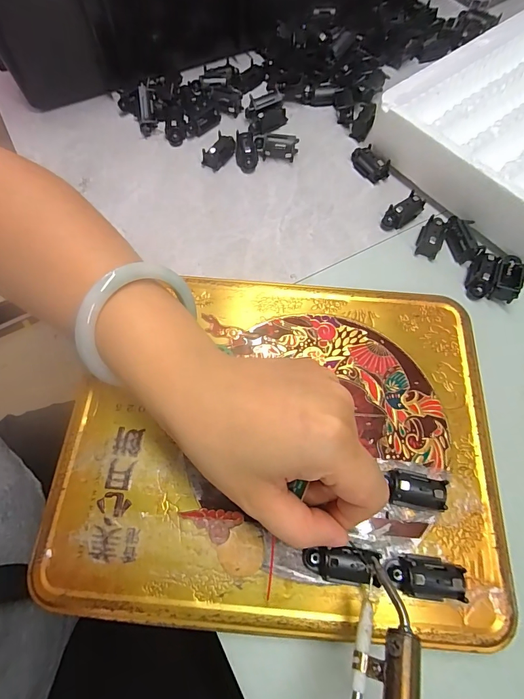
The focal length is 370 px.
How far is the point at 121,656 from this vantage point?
1.037 ft

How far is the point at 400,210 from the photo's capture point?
27.9 cm

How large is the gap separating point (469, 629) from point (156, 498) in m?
0.164

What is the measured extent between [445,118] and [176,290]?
259 mm

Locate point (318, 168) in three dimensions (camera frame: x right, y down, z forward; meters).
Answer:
(0.048, -0.152, 0.312)

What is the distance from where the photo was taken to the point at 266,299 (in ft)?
0.803

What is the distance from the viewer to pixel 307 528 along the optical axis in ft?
0.537

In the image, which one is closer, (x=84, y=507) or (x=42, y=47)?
(x=84, y=507)

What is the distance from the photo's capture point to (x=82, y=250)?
228 mm

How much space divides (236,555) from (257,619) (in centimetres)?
2.9

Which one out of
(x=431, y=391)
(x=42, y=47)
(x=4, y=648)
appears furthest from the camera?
(x=42, y=47)

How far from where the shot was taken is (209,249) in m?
0.278

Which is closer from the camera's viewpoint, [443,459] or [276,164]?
[443,459]

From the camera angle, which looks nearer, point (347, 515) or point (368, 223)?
point (347, 515)

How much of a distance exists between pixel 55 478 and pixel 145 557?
6.5 cm

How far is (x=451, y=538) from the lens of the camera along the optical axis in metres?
0.191

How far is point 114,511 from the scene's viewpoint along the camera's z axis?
7.55 inches

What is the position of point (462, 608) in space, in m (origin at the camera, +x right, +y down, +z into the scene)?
(0.097, 0.125, 0.179)

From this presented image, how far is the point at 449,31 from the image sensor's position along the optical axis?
0.375m

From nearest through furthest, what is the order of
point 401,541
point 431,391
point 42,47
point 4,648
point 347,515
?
1. point 347,515
2. point 401,541
3. point 431,391
4. point 4,648
5. point 42,47

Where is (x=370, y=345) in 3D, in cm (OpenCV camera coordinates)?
(6.8, -0.3, 23.1)

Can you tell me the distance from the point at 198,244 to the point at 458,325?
0.626ft

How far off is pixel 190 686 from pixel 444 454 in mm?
291
